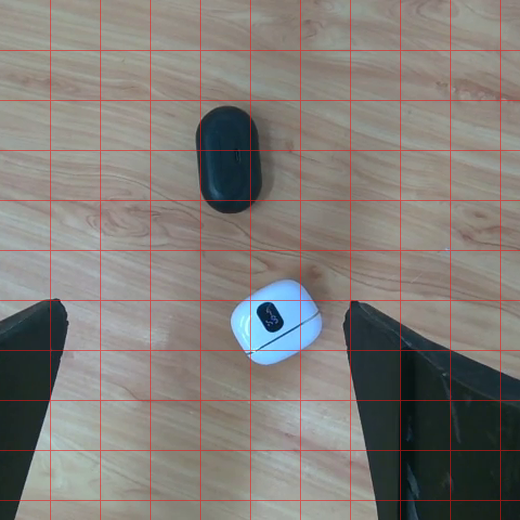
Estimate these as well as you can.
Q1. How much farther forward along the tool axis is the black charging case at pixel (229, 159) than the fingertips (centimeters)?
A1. About 14.8 cm along the axis.

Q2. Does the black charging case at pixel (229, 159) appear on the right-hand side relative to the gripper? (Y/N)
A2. Y

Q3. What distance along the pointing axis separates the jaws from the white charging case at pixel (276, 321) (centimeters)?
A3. About 7.1 cm.

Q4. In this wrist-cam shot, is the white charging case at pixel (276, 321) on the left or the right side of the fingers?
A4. Pretty sure it's right.

